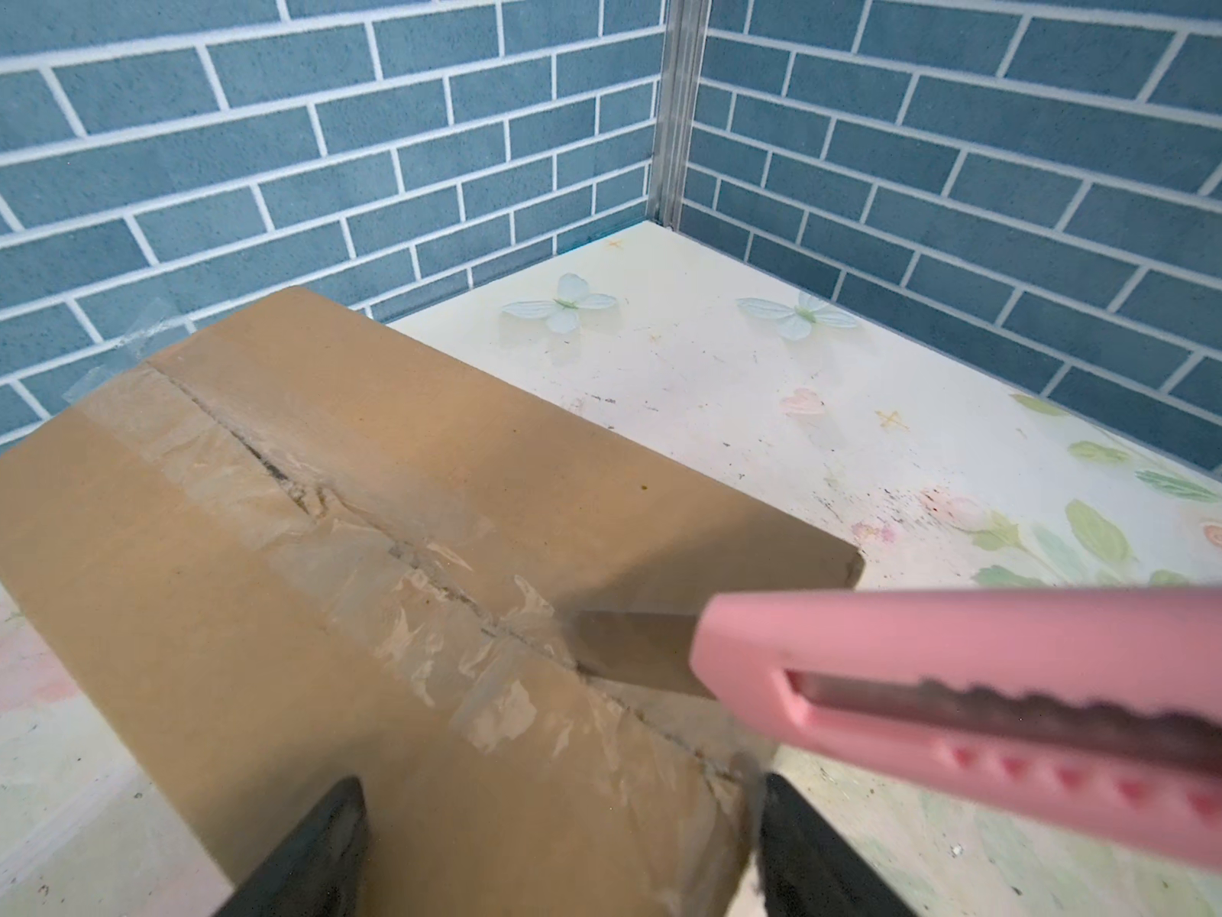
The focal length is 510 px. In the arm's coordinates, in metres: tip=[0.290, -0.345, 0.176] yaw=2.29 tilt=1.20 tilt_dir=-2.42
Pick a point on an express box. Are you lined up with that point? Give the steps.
Express box: pixel (255, 571)
Going straight down, the gripper lands at: (550, 800)
Gap right in the image ≈ -0.072 m
Gap up in the image ≈ 0.048 m
Image right, in the arm's axes = (cos(yaw), sin(yaw)) = (cos(2.29), sin(2.29)) = (-0.659, 0.752)
Image up, in the arm's axes = (-sin(yaw), cos(yaw)) = (-0.752, -0.659)
Move = gap right × image right + gap up × image up = -0.072 × (-0.659, 0.752) + 0.048 × (-0.752, -0.659) = (0.011, -0.086) m
Target = tip + move = (0.290, -0.345) + (0.011, -0.086) = (0.301, -0.431) m
Length of the move = √(0.011² + (-0.086)²) = 0.087 m
Lined up (within 0.02 m)? 0.087 ≥ 0.02, so no
